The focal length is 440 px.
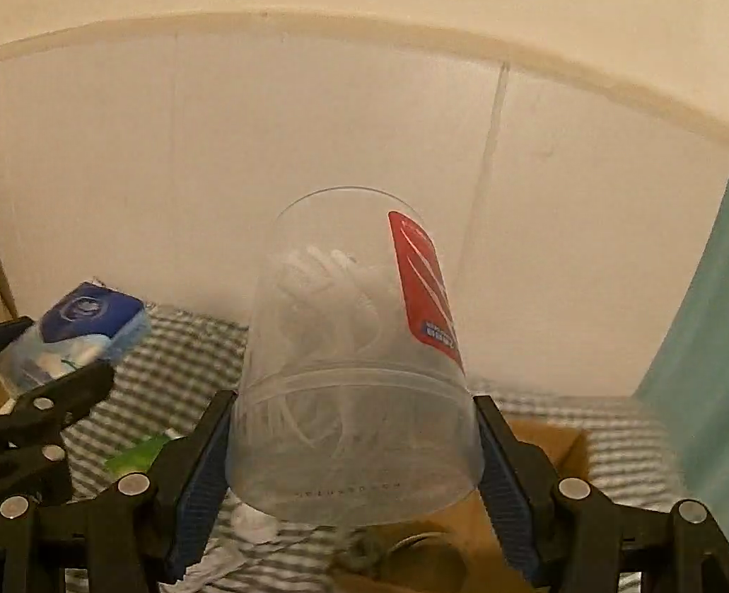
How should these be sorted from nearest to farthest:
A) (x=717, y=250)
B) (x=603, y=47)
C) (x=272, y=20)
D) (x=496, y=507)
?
(x=496, y=507)
(x=603, y=47)
(x=272, y=20)
(x=717, y=250)

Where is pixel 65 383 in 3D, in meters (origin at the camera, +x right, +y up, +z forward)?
(-0.105, -0.032, 0.127)

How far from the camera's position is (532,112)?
40.9cm

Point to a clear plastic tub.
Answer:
(356, 378)

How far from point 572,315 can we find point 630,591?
348mm

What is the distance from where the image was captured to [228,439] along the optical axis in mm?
100

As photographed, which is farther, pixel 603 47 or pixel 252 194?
pixel 252 194

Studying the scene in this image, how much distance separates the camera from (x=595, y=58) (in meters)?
0.37

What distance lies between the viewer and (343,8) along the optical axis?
38.7 centimetres

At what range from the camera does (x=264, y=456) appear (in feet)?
0.30

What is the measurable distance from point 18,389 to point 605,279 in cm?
56.5

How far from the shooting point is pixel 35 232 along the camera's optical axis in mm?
608

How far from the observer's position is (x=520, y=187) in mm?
453

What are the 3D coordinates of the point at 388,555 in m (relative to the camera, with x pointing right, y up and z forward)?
(0.024, -0.251, 0.373)

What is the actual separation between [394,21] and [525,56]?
5.52 inches

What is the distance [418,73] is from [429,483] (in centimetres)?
42.0

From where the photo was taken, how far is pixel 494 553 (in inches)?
14.97

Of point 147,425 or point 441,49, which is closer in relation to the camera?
point 441,49
